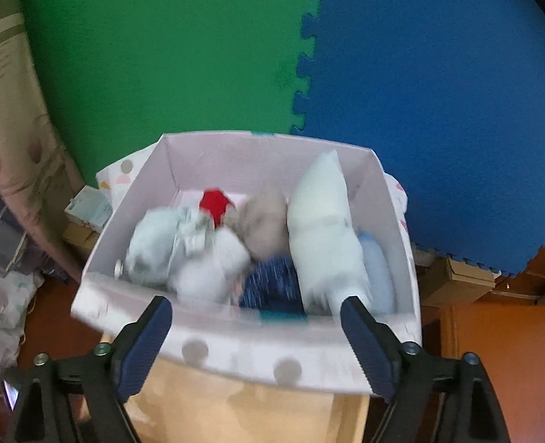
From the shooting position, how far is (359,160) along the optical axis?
297 millimetres

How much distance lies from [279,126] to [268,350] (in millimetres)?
354

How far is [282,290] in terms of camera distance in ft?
0.641

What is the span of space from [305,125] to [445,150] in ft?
0.921

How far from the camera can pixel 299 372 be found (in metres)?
0.232

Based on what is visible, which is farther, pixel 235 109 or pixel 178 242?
pixel 235 109

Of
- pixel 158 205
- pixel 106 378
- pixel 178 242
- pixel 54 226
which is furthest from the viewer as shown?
pixel 54 226

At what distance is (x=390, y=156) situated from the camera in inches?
16.25

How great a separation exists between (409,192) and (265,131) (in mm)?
329

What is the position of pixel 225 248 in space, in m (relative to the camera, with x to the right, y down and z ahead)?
(-0.044, 0.026, 0.227)

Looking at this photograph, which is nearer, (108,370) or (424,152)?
(108,370)

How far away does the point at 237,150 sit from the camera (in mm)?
309

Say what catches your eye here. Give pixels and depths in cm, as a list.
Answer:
- white box [245,355]: 24.0 cm

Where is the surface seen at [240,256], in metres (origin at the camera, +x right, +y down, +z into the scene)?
(-0.031, 0.034, 0.231)

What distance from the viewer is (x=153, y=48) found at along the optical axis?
0.983 feet

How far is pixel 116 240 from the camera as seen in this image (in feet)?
0.706

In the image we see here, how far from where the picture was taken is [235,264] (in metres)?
0.228

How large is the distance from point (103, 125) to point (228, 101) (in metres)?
0.321
